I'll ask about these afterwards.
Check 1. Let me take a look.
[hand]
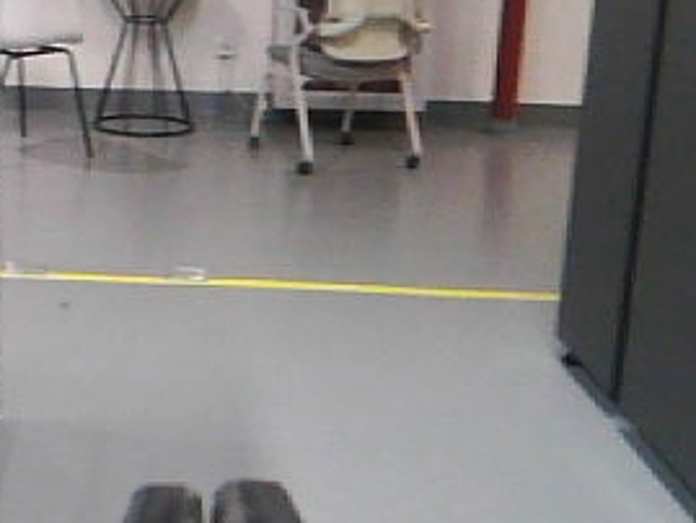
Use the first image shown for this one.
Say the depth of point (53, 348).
3.02 m.
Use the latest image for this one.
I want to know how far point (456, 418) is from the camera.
2.85 m.
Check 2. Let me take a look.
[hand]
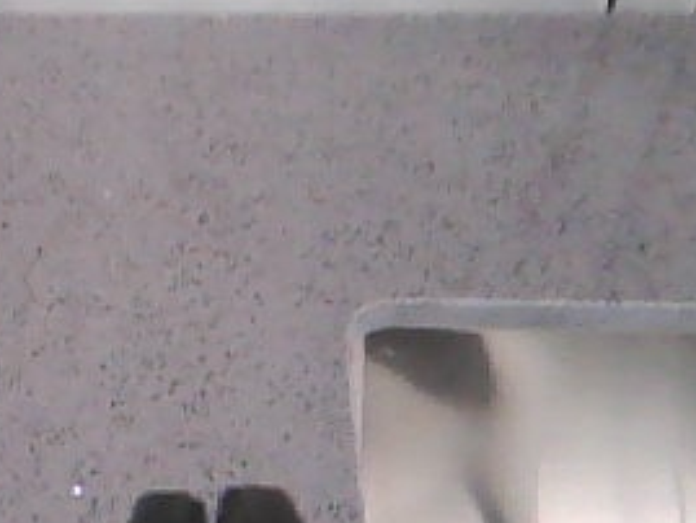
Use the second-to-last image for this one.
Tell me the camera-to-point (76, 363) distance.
2.94 m.
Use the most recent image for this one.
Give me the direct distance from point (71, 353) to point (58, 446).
0.04 m.
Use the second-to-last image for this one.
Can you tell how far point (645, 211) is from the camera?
2.75 m.
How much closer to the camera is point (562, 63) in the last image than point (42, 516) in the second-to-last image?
1.64 m.
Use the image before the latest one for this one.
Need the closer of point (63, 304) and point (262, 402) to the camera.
Point (262, 402).
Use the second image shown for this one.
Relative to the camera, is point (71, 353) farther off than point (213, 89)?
No.
